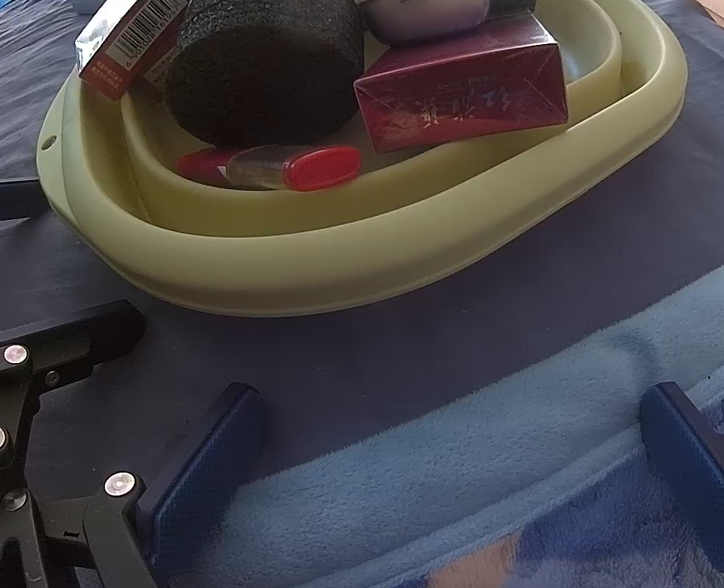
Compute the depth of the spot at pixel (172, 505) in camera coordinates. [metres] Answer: 0.075 m
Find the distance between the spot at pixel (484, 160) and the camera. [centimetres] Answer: 11.5 cm
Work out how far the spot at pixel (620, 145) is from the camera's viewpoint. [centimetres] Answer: 10.5 cm
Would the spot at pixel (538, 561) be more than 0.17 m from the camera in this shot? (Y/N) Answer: N
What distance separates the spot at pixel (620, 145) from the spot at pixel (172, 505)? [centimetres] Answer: 13.9 cm
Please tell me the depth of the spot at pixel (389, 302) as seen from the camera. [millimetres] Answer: 127 mm
